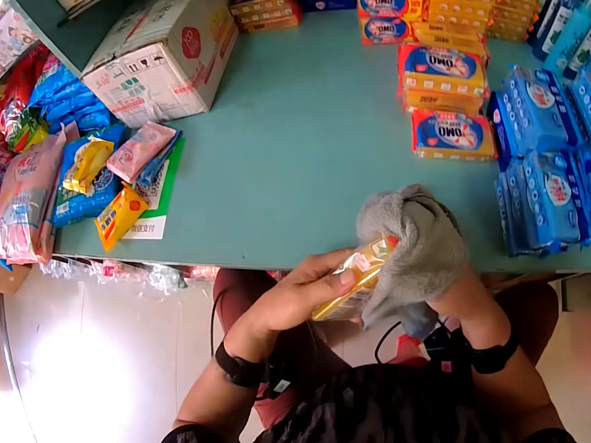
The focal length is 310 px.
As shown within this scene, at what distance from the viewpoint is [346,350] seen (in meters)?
0.903

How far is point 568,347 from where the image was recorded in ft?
2.177

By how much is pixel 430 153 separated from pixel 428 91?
0.086m

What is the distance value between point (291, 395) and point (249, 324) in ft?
0.748

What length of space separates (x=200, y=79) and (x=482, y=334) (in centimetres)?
52.5

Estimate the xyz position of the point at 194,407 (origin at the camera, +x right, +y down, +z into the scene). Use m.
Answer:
(-0.131, 0.219, 0.313)

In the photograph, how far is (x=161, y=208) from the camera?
0.467 meters

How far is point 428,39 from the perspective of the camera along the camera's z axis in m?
0.398

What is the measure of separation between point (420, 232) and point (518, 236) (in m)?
0.183

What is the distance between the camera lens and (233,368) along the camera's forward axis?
312 millimetres

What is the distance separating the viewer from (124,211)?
1.482ft

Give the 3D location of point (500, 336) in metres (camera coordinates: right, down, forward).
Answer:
(0.196, 0.110, 0.238)

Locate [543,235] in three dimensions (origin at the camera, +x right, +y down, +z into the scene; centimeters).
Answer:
(26.4, 1.0, 25.6)

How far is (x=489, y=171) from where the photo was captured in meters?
0.367

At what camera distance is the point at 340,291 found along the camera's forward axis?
0.258 metres

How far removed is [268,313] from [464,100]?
1.198 feet

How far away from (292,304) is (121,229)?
1.129 ft

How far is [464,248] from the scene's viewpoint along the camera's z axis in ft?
0.783
